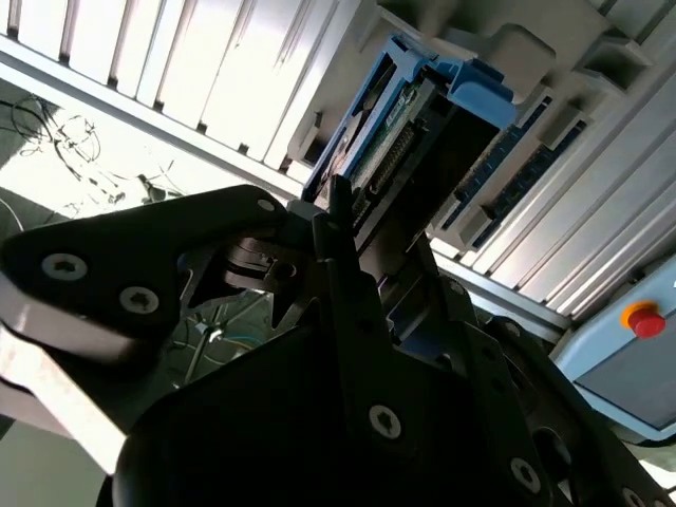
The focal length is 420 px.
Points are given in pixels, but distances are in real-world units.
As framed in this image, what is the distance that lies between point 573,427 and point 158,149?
38.2 centimetres

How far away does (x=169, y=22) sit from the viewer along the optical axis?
326mm

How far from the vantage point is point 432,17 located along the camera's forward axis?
315mm

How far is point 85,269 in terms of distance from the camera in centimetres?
7.1

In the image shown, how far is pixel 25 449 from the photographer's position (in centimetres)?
135.7

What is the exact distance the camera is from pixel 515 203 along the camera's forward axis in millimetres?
364

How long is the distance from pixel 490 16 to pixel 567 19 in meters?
0.058

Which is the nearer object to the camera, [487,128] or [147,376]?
[147,376]

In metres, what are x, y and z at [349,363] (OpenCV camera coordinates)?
(0.002, 0.020, 0.075)

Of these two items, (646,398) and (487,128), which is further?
(646,398)

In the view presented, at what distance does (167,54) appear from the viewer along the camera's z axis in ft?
1.109

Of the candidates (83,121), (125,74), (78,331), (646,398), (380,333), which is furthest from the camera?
(83,121)

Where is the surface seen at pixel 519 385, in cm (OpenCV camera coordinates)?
(4.7, 3.5, 10.8)

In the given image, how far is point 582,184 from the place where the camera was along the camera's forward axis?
390 mm

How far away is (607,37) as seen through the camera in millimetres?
312

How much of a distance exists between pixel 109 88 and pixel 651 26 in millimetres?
439

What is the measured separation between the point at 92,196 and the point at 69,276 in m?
1.450

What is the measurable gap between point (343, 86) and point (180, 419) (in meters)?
0.327

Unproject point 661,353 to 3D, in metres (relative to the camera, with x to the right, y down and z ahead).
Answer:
(0.357, 0.112, 0.453)

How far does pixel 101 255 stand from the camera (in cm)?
7.5

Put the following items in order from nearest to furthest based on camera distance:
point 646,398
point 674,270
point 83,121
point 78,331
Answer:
point 78,331 → point 674,270 → point 646,398 → point 83,121

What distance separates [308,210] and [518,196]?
0.289 metres

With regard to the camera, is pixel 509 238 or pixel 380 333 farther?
pixel 509 238
